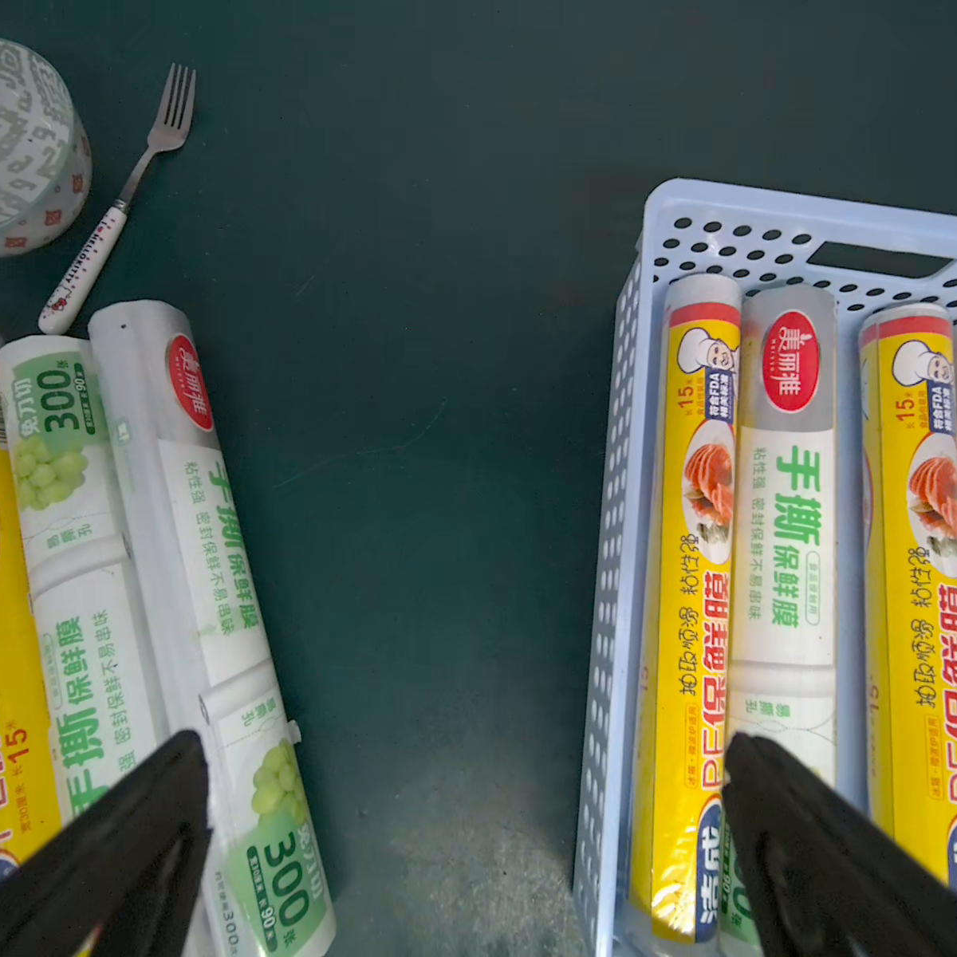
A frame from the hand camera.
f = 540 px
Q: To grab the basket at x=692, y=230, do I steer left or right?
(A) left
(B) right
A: (B)
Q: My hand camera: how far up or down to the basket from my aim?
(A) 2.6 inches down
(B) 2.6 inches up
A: (B)
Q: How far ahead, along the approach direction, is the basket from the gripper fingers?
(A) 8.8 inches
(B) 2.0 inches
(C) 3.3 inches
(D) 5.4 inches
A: (A)
